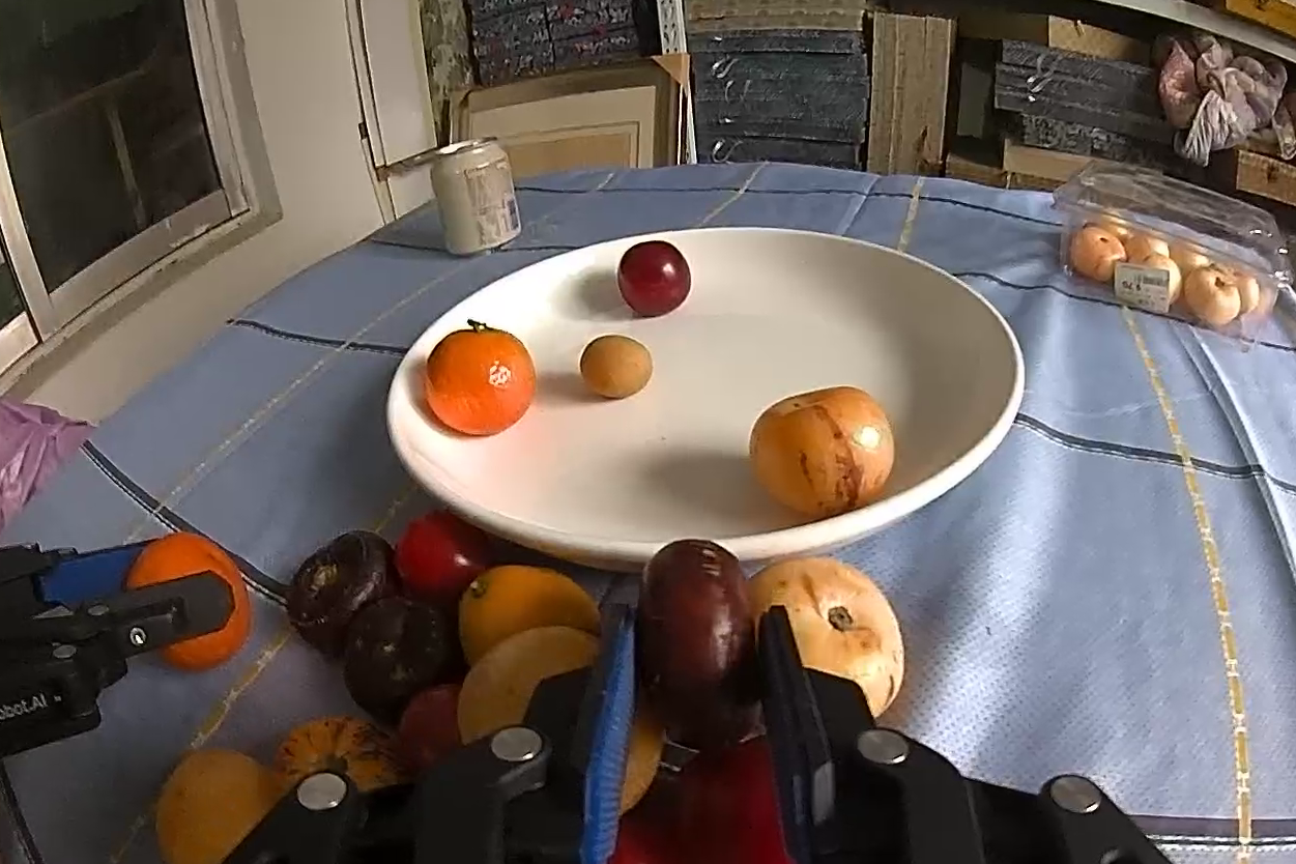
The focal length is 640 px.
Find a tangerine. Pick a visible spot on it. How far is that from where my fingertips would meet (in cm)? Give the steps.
Where the fingertips would meet: at (701, 644), depth ≈ 12.9 cm
Tangerine: at (479, 378), depth ≈ 23.2 cm
Forward = object depth - fingertip depth = 23.2 - 12.9 = 10.3 cm
Right of the fingertips ≈ -8.4 cm
Down from the fingertips ≈ -7.1 cm
Straight-line distance = √(forward² + right² + down²) = √(10.3² + (-8.4)² + (-7.1)²) = 15.1 cm
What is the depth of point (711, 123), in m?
1.289
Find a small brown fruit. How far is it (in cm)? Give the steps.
Location: (615, 366)
Edge pixels: (579, 366), (653, 366)
Size in pixels = 653 - 579 = 74 px
Physical size ≈ 3.1 cm
Depth = focal length · physical size / size in pixels = 640 · 3.1 / 74 = 26.8 cm
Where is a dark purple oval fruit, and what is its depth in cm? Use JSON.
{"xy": [695, 642], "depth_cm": 10.8}
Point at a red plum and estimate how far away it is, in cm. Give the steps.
Location: (655, 278)
Edge pixels: (619, 289), (689, 266)
Size in pixels = √((689 - 619)² + (289 - 266)²) = 74 px
Physical size ≈ 3.8 cm
Depth = focal length · physical size / size in pixels = 640 · 3.8 / 74 = 32.9 cm
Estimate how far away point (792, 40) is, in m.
1.110
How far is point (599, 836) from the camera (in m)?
0.068
